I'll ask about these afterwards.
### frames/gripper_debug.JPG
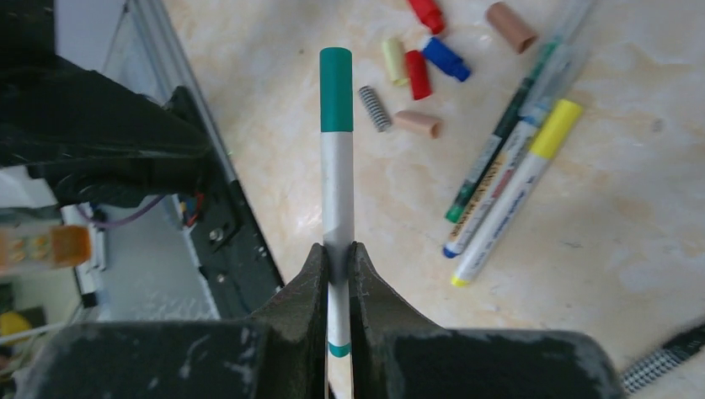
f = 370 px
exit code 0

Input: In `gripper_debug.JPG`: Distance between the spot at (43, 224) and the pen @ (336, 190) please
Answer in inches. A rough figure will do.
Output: 29 inches
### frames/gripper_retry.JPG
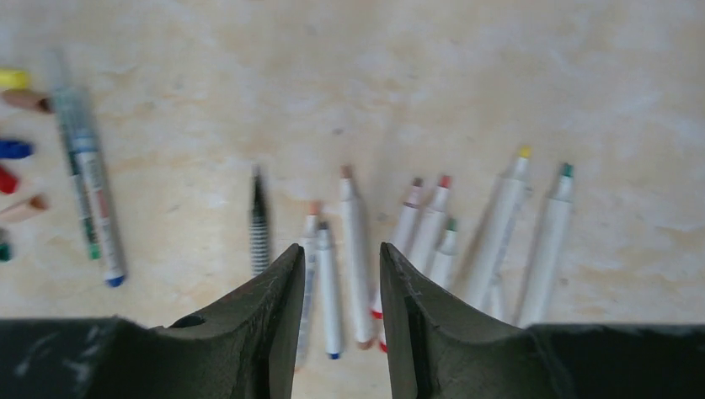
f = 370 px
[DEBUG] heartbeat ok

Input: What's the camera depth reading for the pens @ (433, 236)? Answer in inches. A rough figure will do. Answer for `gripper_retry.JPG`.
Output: 8 inches
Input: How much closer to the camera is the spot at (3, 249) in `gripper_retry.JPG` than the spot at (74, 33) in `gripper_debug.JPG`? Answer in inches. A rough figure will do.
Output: 11 inches
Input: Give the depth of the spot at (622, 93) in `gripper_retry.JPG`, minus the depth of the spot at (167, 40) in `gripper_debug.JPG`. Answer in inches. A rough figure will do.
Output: -11 inches
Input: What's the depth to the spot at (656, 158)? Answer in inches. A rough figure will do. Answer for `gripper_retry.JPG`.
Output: 8 inches
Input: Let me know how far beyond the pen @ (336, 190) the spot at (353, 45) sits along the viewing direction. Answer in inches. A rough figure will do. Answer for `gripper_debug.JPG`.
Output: 6 inches
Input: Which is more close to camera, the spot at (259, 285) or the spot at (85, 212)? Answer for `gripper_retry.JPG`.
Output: The spot at (259, 285)
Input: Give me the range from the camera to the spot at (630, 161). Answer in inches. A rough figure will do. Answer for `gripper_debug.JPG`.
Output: 7 inches
